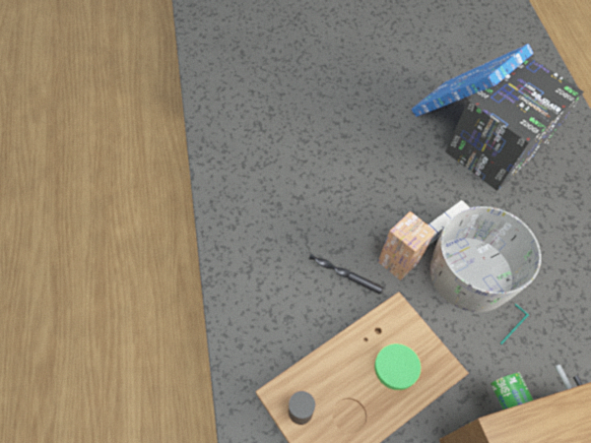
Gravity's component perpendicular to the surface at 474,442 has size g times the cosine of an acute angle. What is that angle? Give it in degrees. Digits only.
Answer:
90
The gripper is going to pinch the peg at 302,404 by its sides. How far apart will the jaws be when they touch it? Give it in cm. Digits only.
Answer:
2.8
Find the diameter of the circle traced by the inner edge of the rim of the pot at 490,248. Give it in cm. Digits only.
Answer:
11.4
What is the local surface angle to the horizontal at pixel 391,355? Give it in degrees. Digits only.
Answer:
0
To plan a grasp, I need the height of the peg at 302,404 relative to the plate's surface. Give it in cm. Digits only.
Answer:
4.6
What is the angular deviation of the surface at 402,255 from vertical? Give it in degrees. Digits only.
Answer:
0
